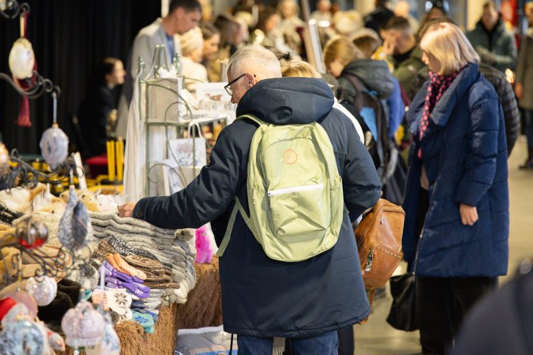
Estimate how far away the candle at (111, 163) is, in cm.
852.5
